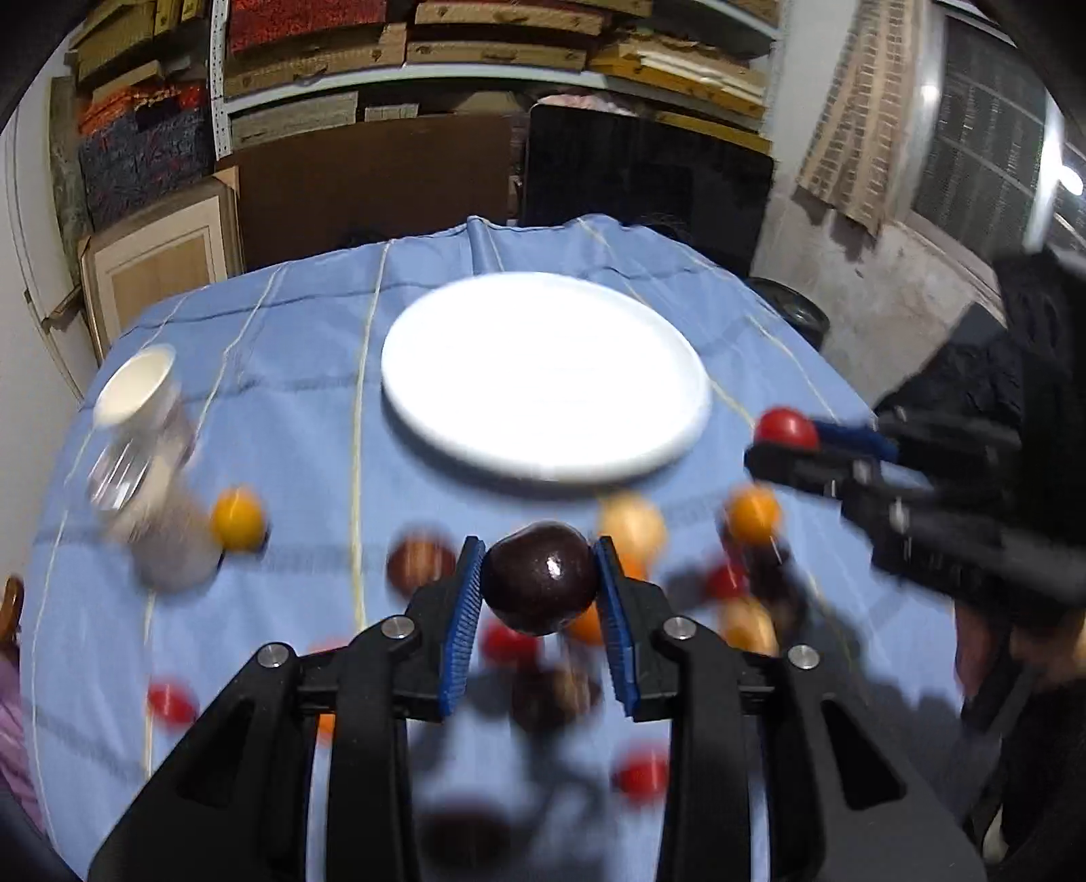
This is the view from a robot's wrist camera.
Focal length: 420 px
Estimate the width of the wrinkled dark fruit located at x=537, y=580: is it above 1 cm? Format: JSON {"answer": true}
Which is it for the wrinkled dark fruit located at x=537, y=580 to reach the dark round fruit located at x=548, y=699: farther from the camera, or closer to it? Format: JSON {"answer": "farther"}
